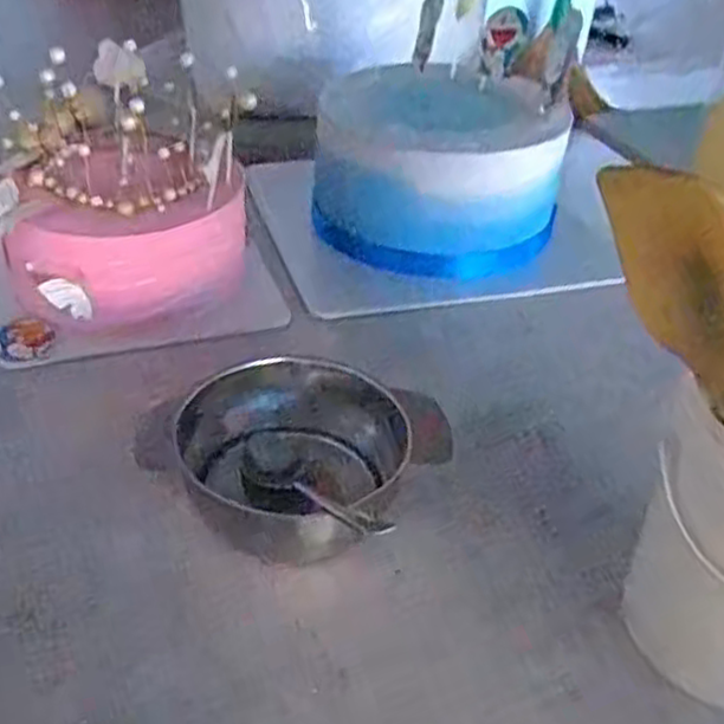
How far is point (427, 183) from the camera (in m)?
0.657
